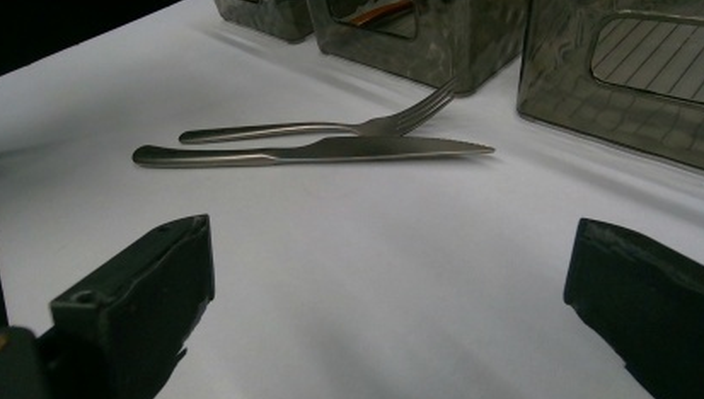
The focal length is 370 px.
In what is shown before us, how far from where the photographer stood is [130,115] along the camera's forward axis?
30.7 cm

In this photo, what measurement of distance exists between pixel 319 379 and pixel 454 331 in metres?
0.05

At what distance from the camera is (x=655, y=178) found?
16.0 centimetres

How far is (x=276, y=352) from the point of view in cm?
14.2

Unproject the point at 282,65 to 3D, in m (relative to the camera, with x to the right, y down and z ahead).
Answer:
(-0.059, -0.113, 0.311)

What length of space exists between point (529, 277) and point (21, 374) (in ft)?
0.48

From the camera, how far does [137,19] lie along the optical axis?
50.5cm

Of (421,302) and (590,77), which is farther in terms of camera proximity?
(590,77)

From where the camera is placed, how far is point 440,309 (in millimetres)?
140

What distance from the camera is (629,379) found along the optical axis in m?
0.11

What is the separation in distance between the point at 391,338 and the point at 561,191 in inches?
3.95

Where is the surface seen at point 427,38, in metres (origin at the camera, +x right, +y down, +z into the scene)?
(0.044, -0.095, 0.218)

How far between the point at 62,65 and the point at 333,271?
1.527ft

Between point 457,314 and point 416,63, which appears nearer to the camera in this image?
point 457,314

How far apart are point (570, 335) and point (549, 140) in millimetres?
103

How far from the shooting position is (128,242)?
0.20 metres

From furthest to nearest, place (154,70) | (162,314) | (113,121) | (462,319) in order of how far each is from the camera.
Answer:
1. (154,70)
2. (113,121)
3. (462,319)
4. (162,314)

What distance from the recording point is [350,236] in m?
0.17

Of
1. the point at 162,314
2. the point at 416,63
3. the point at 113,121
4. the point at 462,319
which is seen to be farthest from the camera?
the point at 113,121

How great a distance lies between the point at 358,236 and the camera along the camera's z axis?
0.17 metres

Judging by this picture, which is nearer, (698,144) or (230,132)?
(698,144)

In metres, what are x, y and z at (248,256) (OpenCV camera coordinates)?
(-0.050, 0.027, 0.177)

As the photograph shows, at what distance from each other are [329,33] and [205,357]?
242 millimetres
